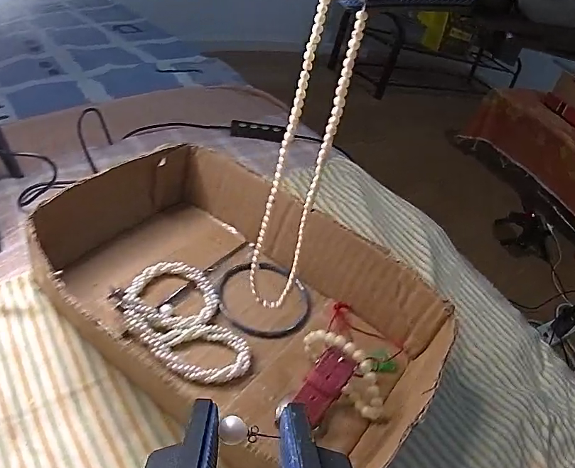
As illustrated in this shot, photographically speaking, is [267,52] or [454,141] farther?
[267,52]

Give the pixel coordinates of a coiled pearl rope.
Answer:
[187, 323]

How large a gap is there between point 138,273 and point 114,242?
0.039m

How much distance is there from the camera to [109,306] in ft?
0.923

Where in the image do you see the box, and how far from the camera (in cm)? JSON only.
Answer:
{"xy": [407, 281], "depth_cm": 30.6}

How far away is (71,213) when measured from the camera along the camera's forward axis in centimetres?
28.5

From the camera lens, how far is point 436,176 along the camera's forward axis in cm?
141.0

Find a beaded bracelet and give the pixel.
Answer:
(361, 377)

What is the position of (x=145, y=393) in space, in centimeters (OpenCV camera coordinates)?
(-8.6, 9.6, 24.5)

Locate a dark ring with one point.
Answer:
[270, 333]

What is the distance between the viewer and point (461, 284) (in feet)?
1.375

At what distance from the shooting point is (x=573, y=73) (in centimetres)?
152.8

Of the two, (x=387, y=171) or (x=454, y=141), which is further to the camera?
(x=454, y=141)

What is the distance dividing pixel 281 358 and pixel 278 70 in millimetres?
1718

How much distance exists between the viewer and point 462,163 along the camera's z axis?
157.3 centimetres

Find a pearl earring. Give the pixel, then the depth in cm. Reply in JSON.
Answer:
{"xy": [233, 429], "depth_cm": 11.7}

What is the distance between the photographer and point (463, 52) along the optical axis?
2.133 meters

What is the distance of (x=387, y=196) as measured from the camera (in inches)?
19.24

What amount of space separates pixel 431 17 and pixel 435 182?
1.115 metres

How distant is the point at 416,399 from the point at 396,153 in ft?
4.259

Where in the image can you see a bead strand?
(325, 151)

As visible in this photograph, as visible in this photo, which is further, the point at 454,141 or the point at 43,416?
the point at 454,141

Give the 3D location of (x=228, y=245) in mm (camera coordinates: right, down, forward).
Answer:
(-48, 9, 358)
